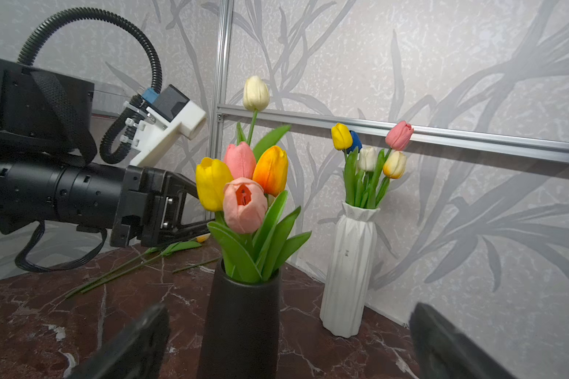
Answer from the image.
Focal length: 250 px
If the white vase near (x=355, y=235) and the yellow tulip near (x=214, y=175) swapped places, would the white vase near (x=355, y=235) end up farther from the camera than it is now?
No.
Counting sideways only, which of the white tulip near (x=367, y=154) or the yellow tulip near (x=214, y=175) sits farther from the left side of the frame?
The white tulip.
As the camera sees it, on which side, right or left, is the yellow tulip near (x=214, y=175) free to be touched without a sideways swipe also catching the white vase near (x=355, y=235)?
Left.
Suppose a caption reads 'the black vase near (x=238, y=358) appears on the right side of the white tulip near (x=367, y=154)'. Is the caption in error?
Yes.
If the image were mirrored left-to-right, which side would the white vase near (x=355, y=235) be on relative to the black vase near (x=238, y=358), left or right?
Left.
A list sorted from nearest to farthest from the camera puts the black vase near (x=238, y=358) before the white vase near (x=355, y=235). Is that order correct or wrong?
Correct.
